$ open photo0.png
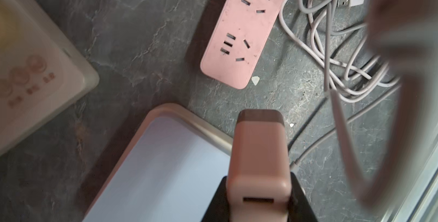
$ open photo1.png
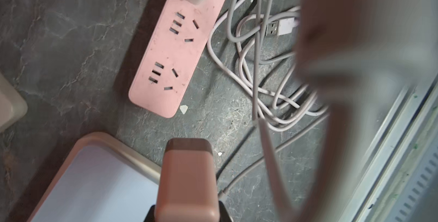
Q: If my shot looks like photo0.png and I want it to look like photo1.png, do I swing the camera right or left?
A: right
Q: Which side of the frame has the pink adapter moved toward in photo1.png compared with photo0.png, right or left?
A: left
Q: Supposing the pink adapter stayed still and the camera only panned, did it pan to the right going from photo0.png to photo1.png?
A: yes
